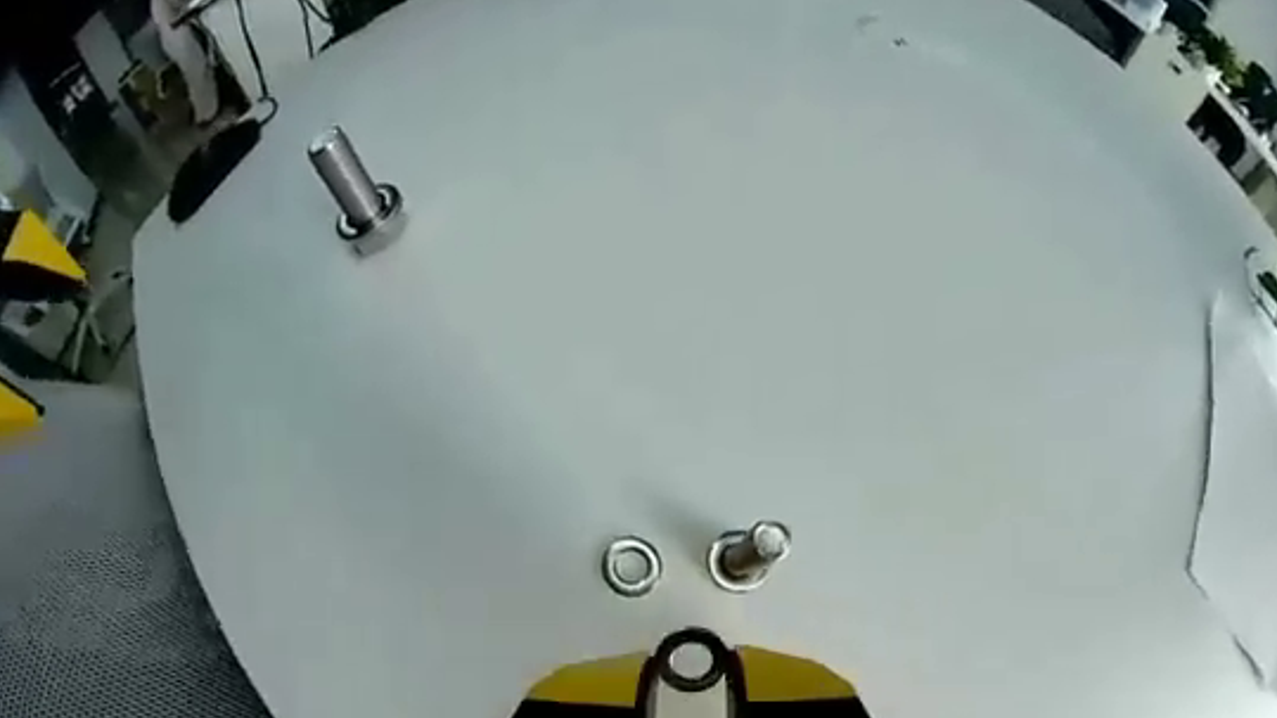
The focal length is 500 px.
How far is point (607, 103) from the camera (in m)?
0.242
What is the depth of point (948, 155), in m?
0.235
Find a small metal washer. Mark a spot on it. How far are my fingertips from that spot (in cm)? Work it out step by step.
Where the fingertips would meet: pixel (713, 635), depth ≈ 12.8 cm
Small metal washer: pixel (621, 548), depth ≈ 16.2 cm
Forward = object depth - fingertip depth = 16.2 - 12.8 = 3.4 cm
Right of the fingertips ≈ -2.8 cm
Down from the fingertips ≈ -1.7 cm
Distance = sqrt(forward^2 + right^2 + down^2) = sqrt(3.4^2 + (-2.8)^2 + (-1.7)^2) = 4.7 cm
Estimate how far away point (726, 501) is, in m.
0.168
